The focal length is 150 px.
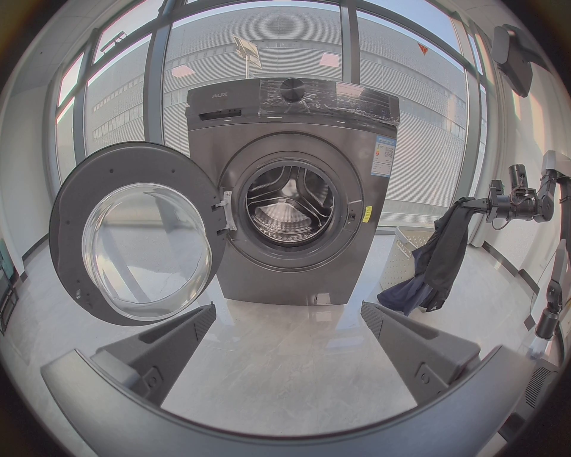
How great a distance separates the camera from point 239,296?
0.656m

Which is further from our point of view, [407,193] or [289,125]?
[407,193]

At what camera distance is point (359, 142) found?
1.146ft

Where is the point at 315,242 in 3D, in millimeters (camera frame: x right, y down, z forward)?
(105, 51, 525)

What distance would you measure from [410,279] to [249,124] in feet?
2.658

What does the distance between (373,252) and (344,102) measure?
1062 mm

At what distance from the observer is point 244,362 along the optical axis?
1.451 ft

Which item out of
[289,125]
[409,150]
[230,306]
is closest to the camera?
[289,125]

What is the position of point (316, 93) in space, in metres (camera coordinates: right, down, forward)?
(0.075, -0.325, 0.295)

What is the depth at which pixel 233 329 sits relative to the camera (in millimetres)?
559

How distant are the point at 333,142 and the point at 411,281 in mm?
602

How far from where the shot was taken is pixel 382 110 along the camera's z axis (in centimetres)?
29.5

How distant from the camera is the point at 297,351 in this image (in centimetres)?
49.3

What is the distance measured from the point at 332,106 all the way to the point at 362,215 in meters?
0.319

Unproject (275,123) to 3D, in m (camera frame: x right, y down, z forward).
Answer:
(-0.024, -0.259, 0.337)

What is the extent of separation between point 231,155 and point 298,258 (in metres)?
0.395

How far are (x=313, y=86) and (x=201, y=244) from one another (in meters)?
0.457

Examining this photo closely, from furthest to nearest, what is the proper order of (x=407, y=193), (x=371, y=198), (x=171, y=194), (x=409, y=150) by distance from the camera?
1. (x=407, y=193)
2. (x=409, y=150)
3. (x=371, y=198)
4. (x=171, y=194)

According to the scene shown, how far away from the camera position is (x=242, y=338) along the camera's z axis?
0.530 m

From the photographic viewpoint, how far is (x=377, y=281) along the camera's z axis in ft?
2.656

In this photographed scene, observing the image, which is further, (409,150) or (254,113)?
(409,150)

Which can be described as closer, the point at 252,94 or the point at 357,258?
the point at 252,94

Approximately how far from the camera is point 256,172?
40.2 centimetres
